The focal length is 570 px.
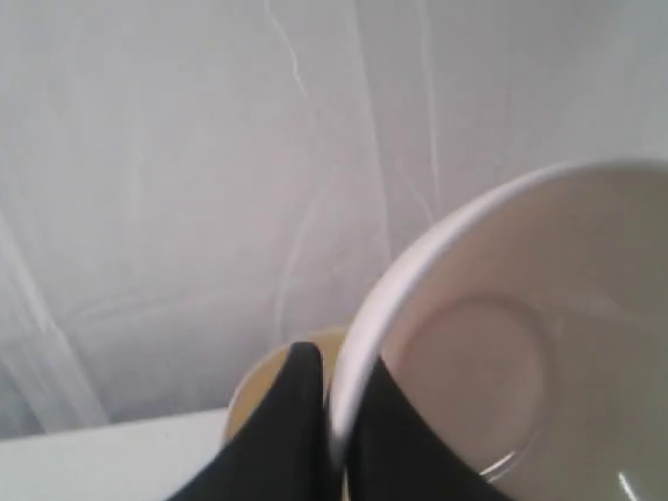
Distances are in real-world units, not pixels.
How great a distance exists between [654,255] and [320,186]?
0.307 meters

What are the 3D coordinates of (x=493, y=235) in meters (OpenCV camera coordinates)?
(0.036, -0.003, 0.130)

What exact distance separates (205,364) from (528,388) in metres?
0.402

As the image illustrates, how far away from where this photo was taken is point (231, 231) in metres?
0.434

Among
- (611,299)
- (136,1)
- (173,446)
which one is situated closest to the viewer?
(611,299)

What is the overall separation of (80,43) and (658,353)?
354mm

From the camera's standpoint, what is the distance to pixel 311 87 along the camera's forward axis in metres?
0.384

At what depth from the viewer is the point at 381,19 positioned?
366mm

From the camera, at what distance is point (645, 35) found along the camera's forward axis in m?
0.388

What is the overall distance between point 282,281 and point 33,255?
18.8cm

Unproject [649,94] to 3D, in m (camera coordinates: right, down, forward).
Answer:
(0.226, -0.111, 0.413)

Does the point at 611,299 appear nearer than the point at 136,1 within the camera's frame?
Yes

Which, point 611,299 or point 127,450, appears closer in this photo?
point 611,299

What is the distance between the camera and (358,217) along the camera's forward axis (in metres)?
0.442

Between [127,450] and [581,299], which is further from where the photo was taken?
[127,450]

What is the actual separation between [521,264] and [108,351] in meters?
0.426

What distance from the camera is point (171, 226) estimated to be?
0.426 m

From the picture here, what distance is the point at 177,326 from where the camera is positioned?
18.72 inches

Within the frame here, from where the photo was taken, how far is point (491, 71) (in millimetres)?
392

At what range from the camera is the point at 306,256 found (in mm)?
455

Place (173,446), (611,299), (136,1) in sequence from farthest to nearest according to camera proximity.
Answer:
1. (173,446)
2. (136,1)
3. (611,299)

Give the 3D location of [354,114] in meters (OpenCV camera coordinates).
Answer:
(0.015, -0.095, 0.397)

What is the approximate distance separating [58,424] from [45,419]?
0.012 m
